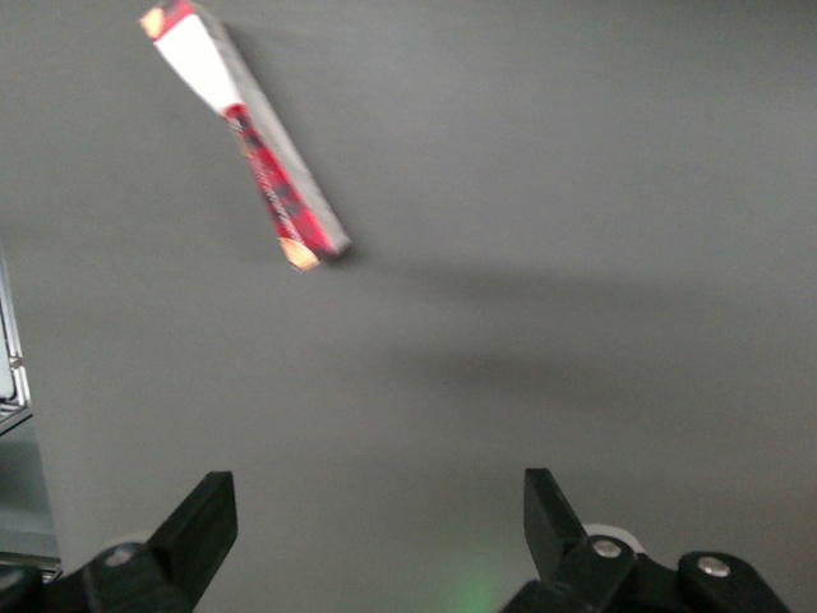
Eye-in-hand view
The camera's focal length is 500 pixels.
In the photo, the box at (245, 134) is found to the left of the gripper.
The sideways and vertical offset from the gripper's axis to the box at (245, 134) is 123 mm to the left and 156 mm up.
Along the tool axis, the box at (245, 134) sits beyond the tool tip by 271 mm.
